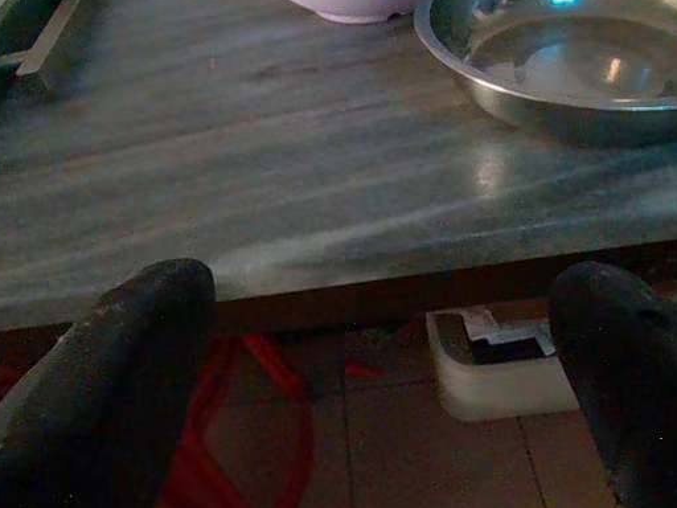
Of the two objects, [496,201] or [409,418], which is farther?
[409,418]

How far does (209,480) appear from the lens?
0.525 m

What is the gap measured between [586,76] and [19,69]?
0.860ft

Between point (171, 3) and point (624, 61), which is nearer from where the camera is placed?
point (624, 61)

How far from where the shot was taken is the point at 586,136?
0.606 feet

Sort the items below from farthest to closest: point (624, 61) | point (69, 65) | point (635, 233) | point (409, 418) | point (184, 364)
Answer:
point (409, 418)
point (69, 65)
point (624, 61)
point (635, 233)
point (184, 364)

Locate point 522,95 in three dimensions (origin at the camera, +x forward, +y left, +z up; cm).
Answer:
(17.9, -6.3, 5.3)

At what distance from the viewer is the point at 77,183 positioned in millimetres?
214

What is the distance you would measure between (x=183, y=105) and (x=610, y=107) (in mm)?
173

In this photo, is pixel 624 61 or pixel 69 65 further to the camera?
pixel 69 65

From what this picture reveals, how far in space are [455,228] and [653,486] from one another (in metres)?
0.115

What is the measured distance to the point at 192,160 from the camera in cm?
21.4

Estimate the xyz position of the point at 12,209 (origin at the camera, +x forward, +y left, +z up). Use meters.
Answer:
(0.209, 0.126, 0.017)

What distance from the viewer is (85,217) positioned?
0.656ft

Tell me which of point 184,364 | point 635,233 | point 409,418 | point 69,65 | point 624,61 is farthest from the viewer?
point 409,418

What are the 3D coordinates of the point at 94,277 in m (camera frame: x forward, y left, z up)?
(0.181, 0.082, -0.008)

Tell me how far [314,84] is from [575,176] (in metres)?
0.119

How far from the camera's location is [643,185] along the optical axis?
0.582ft

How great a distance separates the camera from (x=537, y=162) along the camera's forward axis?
0.189m

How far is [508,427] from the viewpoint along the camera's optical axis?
85.3 cm

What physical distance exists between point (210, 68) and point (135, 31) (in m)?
0.070

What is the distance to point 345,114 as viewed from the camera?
22.2 centimetres

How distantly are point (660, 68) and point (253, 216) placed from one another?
0.572 feet
